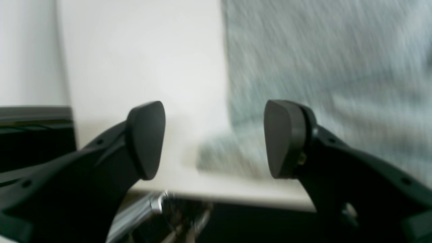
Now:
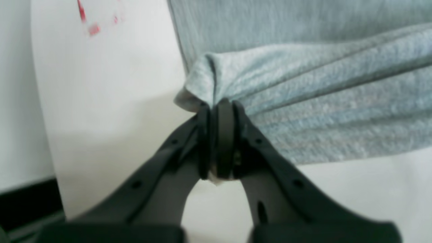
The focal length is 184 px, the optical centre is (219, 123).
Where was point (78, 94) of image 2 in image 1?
[116, 15]
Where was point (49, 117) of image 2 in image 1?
[76, 40]
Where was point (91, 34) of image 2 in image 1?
out of view
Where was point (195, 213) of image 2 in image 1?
[232, 137]
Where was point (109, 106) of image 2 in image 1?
[150, 26]
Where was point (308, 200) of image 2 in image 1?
on the gripper
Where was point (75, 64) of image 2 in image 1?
out of view
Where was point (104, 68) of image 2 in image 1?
out of view
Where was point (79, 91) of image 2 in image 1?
[117, 12]
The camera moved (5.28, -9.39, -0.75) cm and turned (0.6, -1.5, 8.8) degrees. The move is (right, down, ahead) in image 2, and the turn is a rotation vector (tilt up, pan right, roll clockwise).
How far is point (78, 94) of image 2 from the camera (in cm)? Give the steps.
Same point in image 1: (116, 15)
Lens distortion: small
Corrected for the turn = (116, 15) rotated by (-0.6, 1.5, -8.8) degrees = (108, 35)
Shift in y = 35 − 94 = -59 px
Pixels from centre = 35 − 123 = -88 px
Depth = (focal length × move down − pixels from centre × move ahead) / shift = (184 × (-9.39) − (-88) × (-0.75)) / (-59) = (-1727.76 − 66) / (-59) = -1793.76 / (-59) = 30.4 cm
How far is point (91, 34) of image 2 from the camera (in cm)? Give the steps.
Same point in image 1: out of view, so can't triangulate
Depth ≈ 28.5 cm
